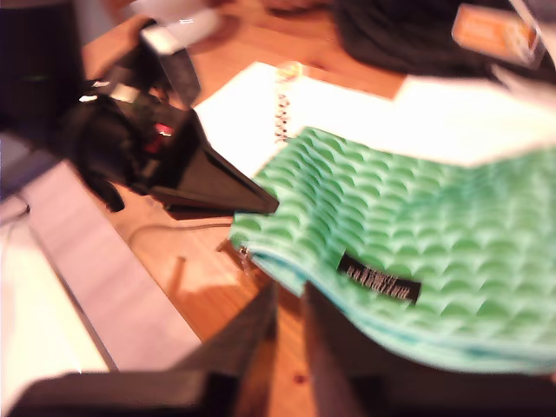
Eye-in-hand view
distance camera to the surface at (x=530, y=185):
24 centimetres
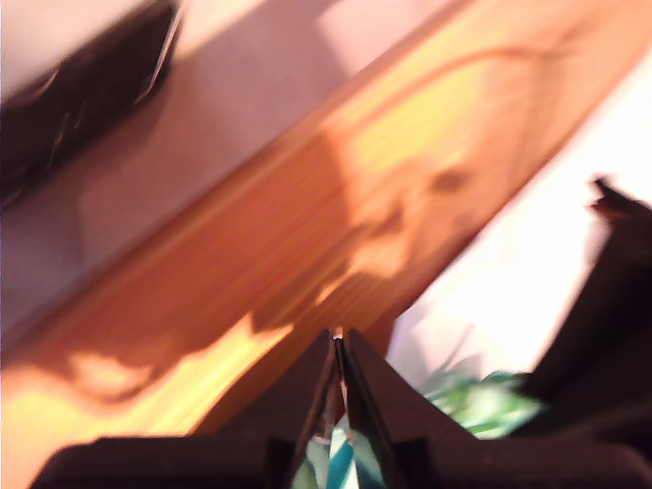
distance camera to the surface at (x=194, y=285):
17 centimetres
